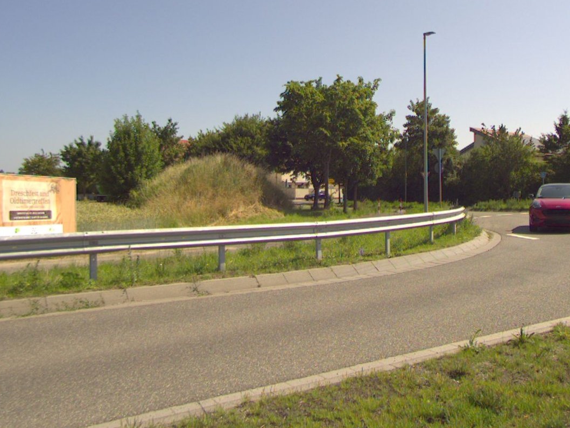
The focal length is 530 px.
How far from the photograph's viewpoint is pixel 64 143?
68.6 meters

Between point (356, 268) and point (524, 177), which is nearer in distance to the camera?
point (356, 268)

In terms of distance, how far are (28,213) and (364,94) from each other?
24.0m

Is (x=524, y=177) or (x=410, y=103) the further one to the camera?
(x=410, y=103)

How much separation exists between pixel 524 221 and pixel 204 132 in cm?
3819

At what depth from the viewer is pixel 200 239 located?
27.6ft

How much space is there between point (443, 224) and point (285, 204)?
15746 millimetres

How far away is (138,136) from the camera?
42.9m

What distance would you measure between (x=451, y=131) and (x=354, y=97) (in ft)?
101

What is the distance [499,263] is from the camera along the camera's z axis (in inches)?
378

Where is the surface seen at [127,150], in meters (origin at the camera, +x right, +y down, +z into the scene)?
(-12.58, -4.91, 42.39)

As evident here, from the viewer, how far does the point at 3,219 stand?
1340 cm

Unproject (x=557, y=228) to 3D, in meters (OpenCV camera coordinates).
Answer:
(8.16, 0.42, 15.72)

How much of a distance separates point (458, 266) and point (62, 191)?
1133 cm

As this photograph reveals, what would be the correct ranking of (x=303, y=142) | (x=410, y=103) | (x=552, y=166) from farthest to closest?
(x=410, y=103) > (x=552, y=166) > (x=303, y=142)

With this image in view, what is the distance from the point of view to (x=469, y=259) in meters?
10.3

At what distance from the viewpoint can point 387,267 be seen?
9.66 m

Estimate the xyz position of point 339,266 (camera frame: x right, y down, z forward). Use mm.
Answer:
(956, 865, 9296)

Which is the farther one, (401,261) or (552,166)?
(552,166)

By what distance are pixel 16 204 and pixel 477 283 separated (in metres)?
11.4

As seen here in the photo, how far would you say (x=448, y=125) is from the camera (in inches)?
2224

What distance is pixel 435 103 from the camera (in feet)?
184

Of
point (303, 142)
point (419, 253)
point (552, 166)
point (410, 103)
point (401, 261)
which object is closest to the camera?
point (401, 261)
